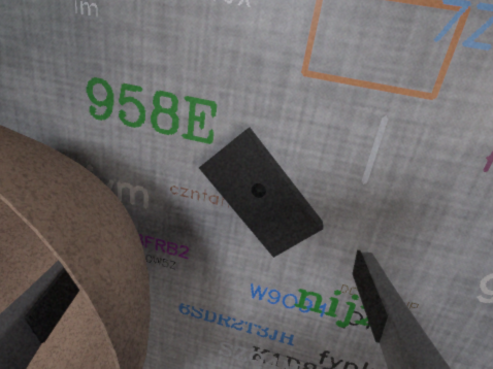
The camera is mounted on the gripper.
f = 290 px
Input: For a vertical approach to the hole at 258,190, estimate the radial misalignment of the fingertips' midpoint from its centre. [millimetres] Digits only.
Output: 10
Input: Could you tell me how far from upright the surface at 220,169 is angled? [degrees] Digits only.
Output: 90
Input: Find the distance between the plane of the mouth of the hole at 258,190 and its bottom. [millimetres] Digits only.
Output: 8
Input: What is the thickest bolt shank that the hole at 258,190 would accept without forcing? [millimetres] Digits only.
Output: 8
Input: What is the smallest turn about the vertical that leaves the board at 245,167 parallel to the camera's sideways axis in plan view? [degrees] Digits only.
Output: 50
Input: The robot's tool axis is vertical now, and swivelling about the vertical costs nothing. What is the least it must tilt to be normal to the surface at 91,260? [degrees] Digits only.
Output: 82
